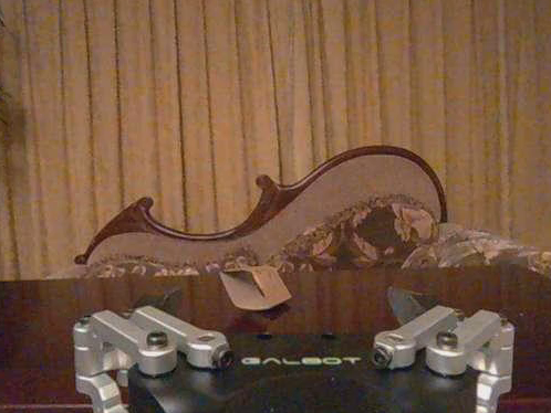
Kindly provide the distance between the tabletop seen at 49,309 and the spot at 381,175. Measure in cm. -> The Euclidean distance from the tabletop seen at 49,309 to the spot at 381,175 measures 154.3 centimeters.
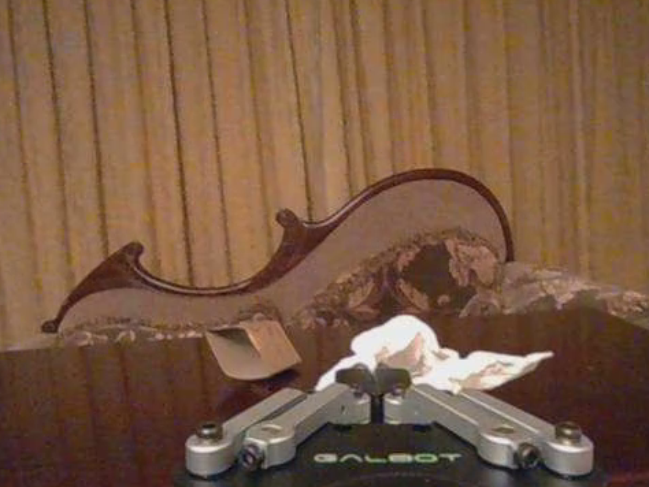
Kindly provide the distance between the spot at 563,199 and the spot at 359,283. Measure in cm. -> The Euclidean distance from the spot at 563,199 to the spot at 359,283 measures 134.3 centimeters.
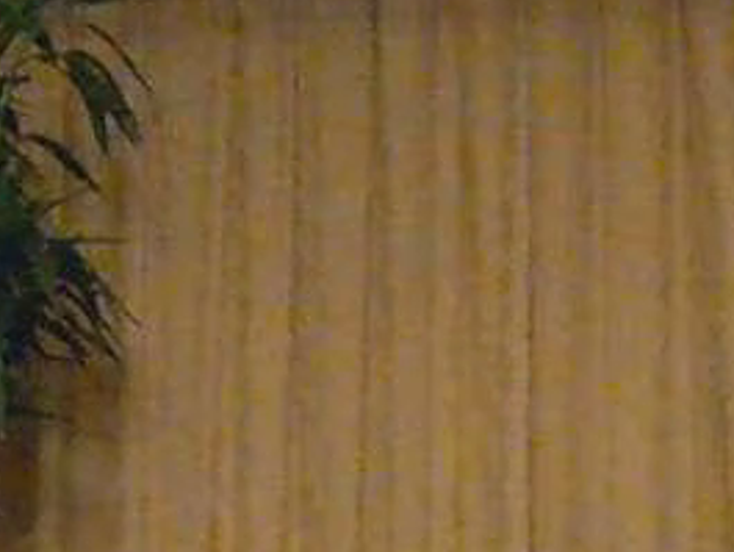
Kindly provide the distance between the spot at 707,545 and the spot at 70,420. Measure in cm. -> The Euclidean distance from the spot at 707,545 to the spot at 70,420 measures 145.4 centimeters.
